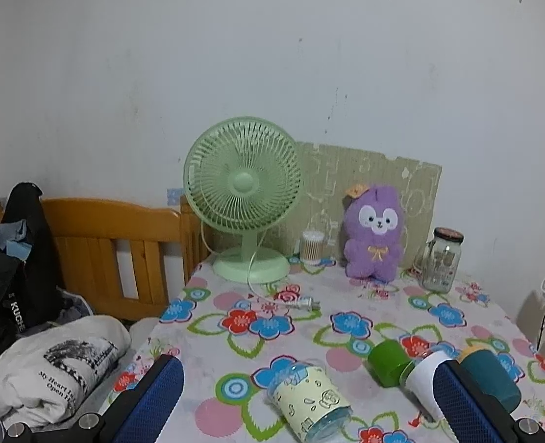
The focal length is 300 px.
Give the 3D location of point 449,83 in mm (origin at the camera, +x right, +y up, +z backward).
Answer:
(428, 375, -615)

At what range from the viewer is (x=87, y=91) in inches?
27.68

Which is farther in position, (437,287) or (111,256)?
(111,256)

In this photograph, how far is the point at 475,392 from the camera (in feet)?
0.221

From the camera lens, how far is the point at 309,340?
437 millimetres

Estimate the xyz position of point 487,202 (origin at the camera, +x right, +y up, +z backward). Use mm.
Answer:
(578, 77, -673)

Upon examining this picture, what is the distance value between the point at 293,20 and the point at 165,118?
39.6cm

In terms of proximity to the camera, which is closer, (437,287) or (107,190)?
(437,287)

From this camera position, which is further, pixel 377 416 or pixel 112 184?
pixel 112 184

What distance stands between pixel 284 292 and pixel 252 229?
14.0cm

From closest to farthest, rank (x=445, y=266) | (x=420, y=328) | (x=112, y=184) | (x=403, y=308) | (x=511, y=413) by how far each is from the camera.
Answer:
(x=511, y=413), (x=420, y=328), (x=403, y=308), (x=445, y=266), (x=112, y=184)

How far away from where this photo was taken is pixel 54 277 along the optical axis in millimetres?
763

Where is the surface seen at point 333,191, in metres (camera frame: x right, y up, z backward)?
(0.145, 0.075, -0.722)

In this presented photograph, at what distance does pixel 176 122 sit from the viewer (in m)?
0.711

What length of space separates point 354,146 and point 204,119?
1.210 ft

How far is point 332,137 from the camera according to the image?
0.690m

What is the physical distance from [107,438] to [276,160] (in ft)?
1.628

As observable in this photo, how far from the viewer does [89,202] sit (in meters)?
0.745

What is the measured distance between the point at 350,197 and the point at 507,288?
1.973 ft

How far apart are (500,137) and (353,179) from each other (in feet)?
1.453

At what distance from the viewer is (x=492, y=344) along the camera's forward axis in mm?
409

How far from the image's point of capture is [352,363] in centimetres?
38.4

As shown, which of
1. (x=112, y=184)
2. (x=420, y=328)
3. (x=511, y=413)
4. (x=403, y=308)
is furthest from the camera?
(x=112, y=184)
